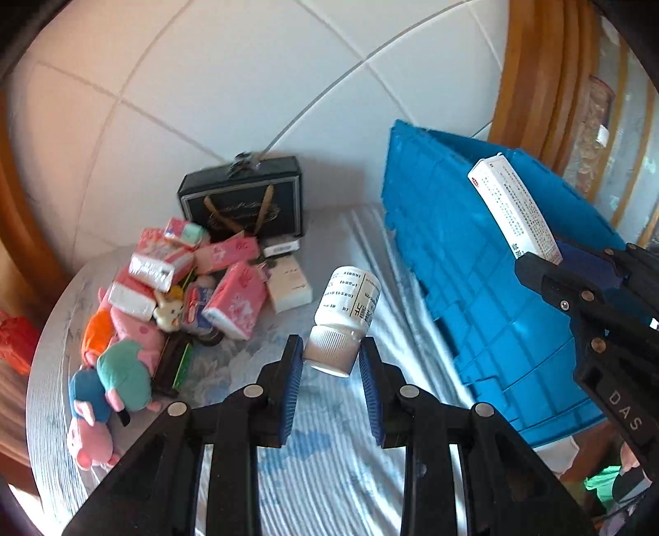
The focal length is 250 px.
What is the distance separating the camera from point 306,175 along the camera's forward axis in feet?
2.094

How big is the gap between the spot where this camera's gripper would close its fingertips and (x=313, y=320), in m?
0.340

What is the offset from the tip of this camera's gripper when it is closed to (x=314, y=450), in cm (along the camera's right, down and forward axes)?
(-2.0, 21.5, 17.8)

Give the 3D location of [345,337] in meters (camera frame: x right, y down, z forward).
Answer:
(0.008, 0.026, 0.111)

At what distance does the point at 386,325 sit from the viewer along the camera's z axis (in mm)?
452

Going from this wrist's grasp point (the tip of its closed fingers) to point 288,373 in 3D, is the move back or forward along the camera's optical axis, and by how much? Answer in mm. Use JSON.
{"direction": "back", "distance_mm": 43}

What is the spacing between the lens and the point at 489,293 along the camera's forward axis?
0.245m

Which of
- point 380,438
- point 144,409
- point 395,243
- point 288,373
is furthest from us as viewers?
point 395,243

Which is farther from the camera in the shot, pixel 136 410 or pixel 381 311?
pixel 381 311

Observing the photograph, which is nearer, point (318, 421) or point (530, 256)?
point (530, 256)

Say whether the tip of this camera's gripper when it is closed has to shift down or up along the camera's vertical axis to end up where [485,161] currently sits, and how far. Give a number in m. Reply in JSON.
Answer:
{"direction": "up", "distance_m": 0.097}

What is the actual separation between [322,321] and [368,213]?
0.634m

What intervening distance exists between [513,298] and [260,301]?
0.397m

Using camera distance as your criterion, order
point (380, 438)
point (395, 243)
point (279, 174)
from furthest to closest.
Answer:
point (395, 243) > point (279, 174) > point (380, 438)

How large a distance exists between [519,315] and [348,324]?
206 millimetres

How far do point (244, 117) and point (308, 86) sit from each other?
0.166 metres

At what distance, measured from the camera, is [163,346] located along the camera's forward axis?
0.364 metres

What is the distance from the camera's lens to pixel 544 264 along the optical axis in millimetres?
89

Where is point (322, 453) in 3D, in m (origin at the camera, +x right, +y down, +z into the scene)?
(-0.009, 0.253, 0.306)

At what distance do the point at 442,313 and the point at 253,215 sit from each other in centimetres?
43.5

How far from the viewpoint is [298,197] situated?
544mm

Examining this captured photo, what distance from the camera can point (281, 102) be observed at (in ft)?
1.563

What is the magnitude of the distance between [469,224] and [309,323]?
12.52 inches

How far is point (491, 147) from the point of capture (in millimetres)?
483

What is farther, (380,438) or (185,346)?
(185,346)

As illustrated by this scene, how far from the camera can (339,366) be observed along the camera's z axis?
10.7 centimetres

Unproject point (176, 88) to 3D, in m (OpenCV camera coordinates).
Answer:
(-0.340, -0.426, 0.366)
